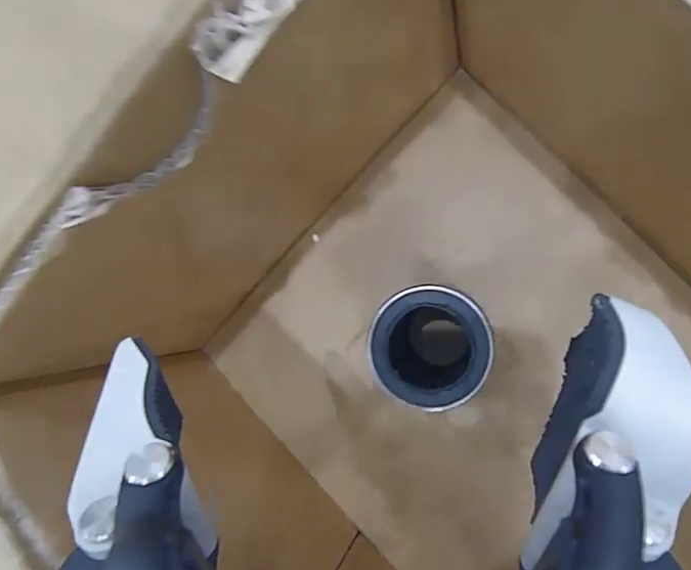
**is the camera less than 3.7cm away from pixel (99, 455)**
No.

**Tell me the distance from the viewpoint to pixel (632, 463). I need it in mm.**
75mm.

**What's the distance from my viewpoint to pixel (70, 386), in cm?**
20.2cm.

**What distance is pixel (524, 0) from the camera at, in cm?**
15.7cm.

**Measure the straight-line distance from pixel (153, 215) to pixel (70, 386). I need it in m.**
0.087m.

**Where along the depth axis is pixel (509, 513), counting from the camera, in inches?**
9.6in.

